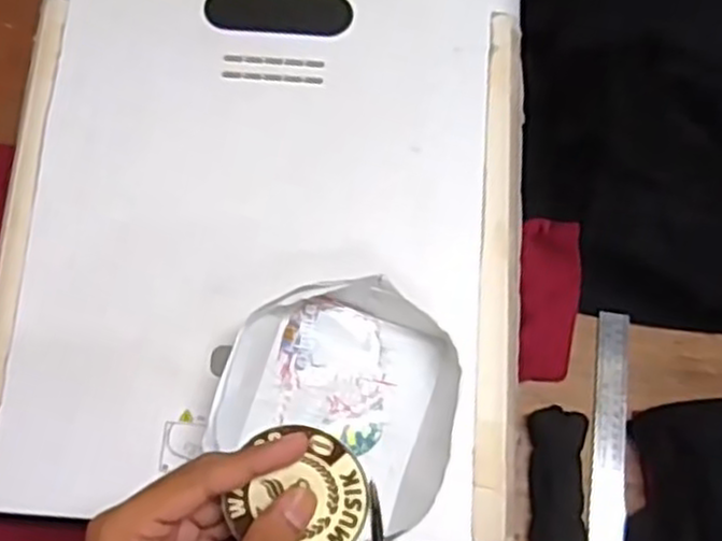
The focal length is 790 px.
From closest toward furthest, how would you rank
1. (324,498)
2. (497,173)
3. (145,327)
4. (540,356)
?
(324,498) → (145,327) → (497,173) → (540,356)

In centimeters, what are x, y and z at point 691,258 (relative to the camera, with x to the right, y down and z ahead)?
(28.7, -0.8, 72.1)

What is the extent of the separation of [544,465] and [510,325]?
0.606 feet

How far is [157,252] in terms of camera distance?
0.602 meters

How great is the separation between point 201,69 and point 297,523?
0.439m

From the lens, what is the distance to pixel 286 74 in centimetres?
66.4

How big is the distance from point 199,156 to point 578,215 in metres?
0.364

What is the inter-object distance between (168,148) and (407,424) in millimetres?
286

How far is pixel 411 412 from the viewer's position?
1.880 ft

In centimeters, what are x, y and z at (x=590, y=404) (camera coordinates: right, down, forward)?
(21.5, 12.9, 75.8)

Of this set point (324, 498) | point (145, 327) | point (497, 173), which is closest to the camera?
point (324, 498)

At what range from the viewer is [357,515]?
1.132 feet

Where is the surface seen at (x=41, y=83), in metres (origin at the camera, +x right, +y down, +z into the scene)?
(-0.265, -0.154, 0.649)

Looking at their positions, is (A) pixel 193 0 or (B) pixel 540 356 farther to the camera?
(B) pixel 540 356

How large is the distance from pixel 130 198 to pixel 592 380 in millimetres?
458

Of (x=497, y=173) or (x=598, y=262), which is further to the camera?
(x=598, y=262)

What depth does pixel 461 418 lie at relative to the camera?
0.578 meters

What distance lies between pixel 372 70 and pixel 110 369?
1.055 feet

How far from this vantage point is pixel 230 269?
0.597 m

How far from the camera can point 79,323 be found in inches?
22.90

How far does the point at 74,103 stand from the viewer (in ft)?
2.095

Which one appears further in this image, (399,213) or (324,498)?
(399,213)

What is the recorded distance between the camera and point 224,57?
665 mm
